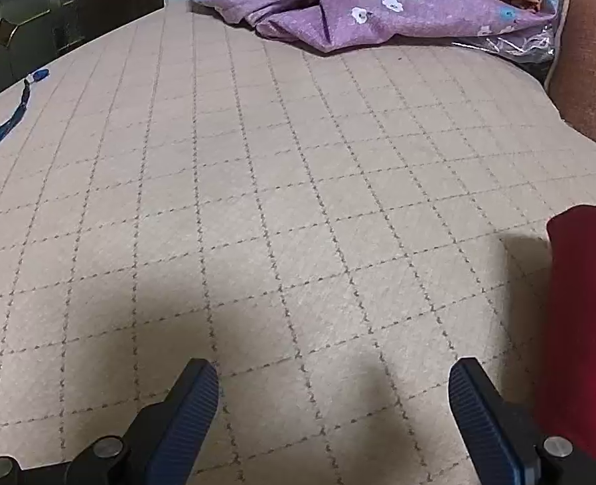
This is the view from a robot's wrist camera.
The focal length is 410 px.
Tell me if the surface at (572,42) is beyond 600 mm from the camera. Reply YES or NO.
NO
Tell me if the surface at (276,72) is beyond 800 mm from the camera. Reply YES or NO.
NO
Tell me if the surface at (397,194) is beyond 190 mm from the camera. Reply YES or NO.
YES
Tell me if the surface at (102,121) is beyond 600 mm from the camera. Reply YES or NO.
NO
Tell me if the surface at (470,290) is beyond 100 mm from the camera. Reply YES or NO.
YES
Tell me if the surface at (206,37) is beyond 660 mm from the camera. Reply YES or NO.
NO
